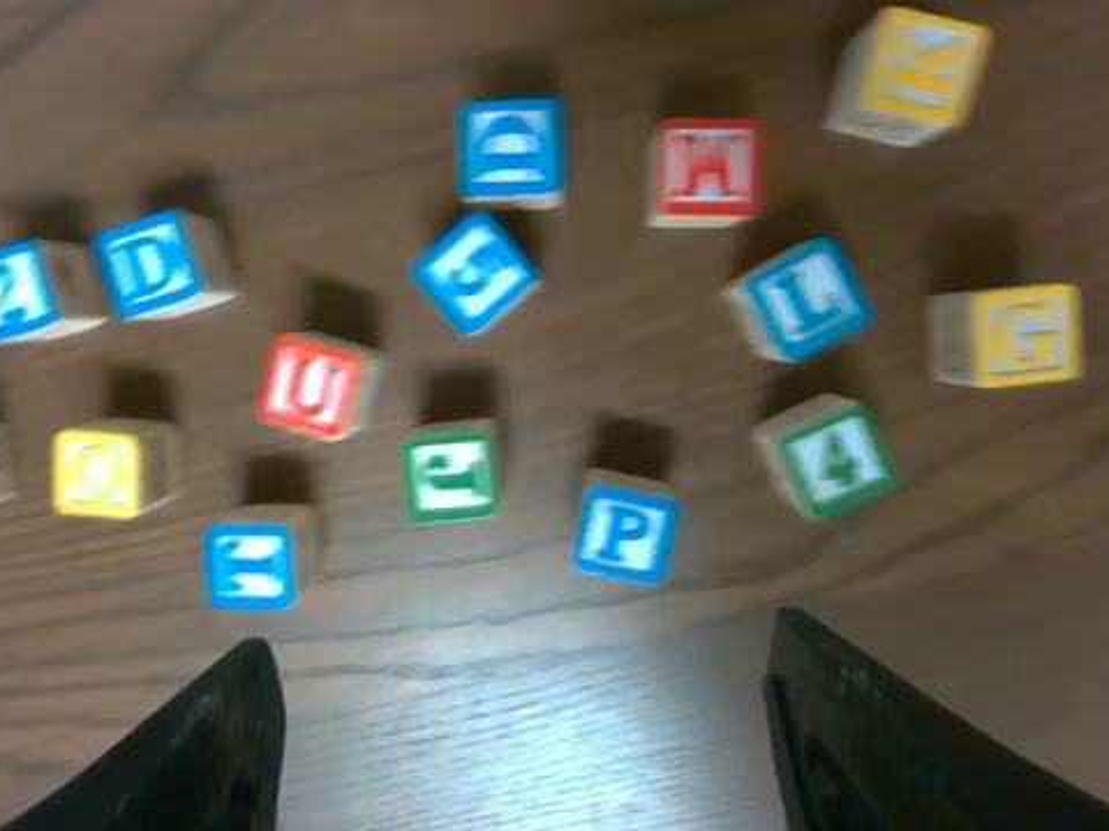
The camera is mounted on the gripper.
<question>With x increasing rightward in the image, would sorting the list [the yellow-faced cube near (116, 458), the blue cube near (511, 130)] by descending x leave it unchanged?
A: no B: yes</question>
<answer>A</answer>
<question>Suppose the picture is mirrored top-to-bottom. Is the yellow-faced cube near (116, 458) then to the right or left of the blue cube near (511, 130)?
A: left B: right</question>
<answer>A</answer>
